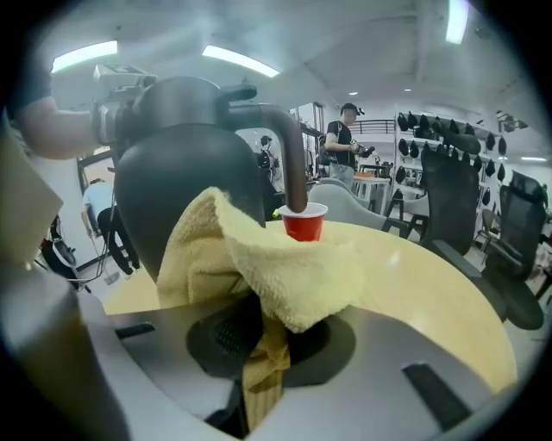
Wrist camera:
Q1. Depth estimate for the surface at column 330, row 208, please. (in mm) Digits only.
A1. 641

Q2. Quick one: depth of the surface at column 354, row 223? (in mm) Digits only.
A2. 658

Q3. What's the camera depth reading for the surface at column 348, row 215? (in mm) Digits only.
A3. 657

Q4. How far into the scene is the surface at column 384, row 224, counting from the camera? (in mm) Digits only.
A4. 574

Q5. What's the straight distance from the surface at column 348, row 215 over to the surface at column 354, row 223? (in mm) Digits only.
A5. 57

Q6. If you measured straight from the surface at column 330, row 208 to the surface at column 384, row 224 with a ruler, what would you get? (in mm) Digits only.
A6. 309

